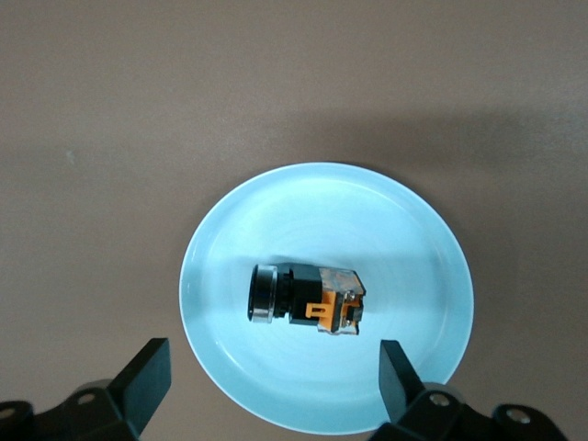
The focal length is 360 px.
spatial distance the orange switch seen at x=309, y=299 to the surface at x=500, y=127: 149 millimetres
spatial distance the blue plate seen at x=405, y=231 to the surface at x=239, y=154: 115 millimetres
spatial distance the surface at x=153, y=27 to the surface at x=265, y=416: 267 millimetres
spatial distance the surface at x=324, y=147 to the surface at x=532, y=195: 127 millimetres
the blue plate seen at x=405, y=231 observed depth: 217 millimetres
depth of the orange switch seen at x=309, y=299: 204 millimetres
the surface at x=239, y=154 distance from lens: 229 millimetres
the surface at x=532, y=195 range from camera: 211 millimetres
